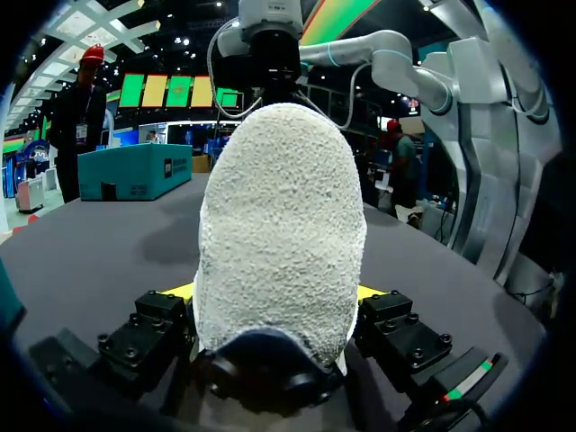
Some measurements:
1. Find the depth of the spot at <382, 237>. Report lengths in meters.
0.308 meters.
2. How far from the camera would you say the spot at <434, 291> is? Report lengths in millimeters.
154 millimeters.
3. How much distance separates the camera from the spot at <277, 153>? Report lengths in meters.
0.057 meters.
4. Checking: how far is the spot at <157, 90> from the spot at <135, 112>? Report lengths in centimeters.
91.7 centimeters.
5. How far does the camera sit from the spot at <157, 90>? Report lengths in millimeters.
3742 millimeters.
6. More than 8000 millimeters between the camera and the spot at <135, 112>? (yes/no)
No.
